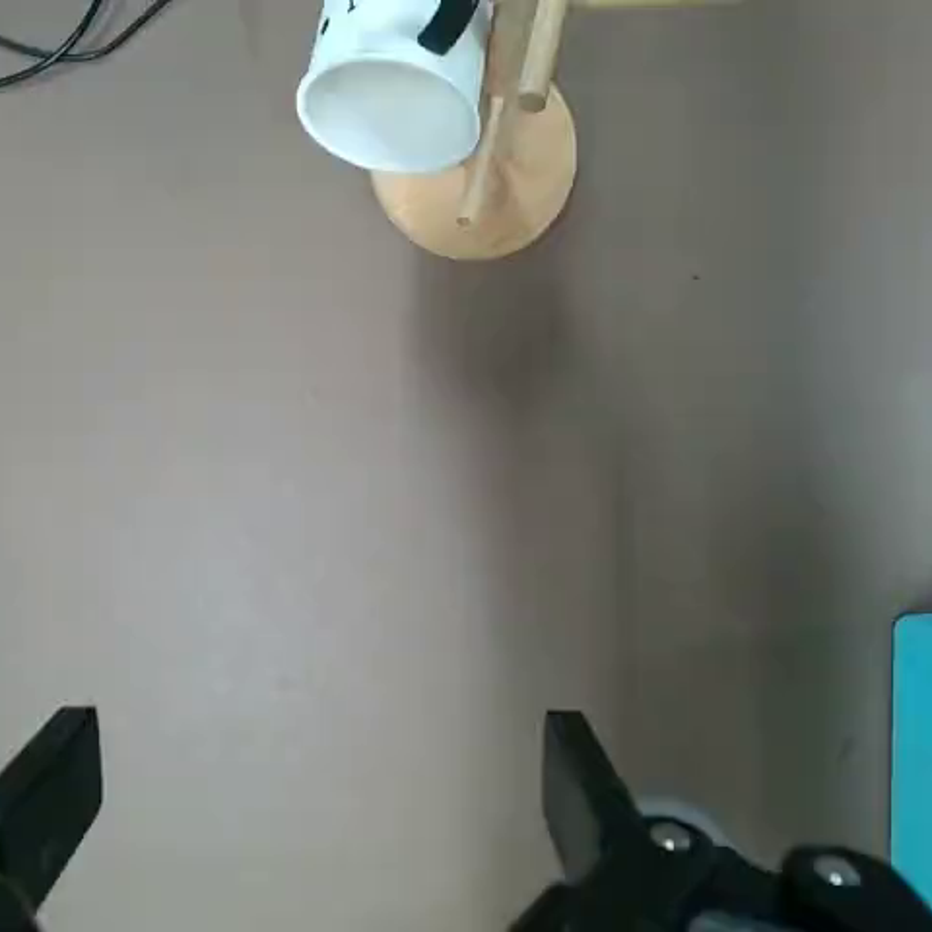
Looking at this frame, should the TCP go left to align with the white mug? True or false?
false
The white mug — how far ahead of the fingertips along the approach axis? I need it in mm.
about 221 mm
